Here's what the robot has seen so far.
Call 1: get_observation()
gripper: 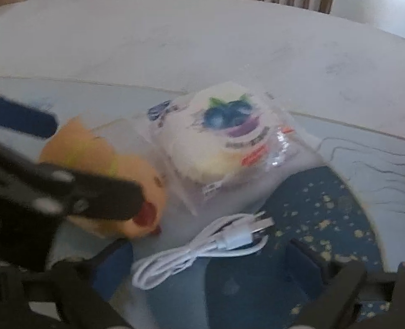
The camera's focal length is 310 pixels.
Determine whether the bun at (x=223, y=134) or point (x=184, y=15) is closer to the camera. The bun at (x=223, y=134).
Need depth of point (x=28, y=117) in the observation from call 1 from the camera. ~6.6 inches.
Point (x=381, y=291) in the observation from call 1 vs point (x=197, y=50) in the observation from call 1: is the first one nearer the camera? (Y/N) Y.
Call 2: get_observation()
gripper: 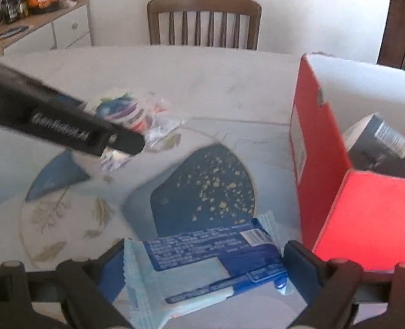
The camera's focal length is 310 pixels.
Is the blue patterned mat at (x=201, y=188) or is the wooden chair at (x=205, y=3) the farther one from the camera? The wooden chair.
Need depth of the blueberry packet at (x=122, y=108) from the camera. ~9.3 inches.
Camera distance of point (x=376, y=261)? ~8.9 inches.
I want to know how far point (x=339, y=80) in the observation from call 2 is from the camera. ~13.5 inches.
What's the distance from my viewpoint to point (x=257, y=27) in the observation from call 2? ~44.7 inches.
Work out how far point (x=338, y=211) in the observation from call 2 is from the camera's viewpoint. ~7.6 inches.
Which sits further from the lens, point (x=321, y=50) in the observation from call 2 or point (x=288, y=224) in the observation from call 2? Point (x=321, y=50) in the observation from call 2.
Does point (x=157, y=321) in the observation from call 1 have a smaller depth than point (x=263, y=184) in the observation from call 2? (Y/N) Y.
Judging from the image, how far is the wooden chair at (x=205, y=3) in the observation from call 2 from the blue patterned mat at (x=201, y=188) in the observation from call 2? ~41.7 inches.
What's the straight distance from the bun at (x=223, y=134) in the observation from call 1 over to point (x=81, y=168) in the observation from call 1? ~3.2 inches.
